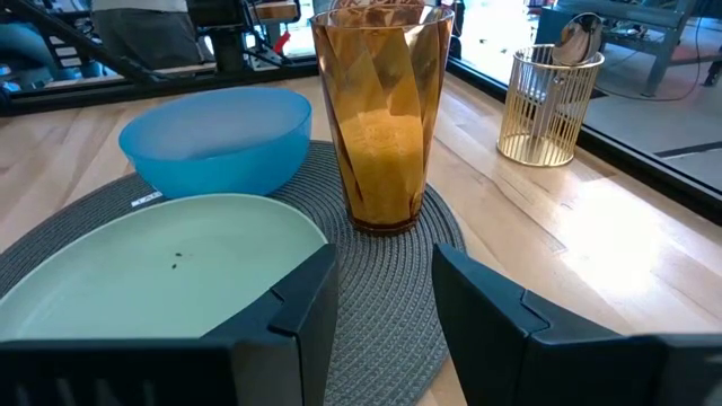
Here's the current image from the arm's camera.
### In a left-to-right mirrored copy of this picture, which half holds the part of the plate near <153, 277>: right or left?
Right

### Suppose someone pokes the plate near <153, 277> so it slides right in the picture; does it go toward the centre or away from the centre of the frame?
Toward the centre

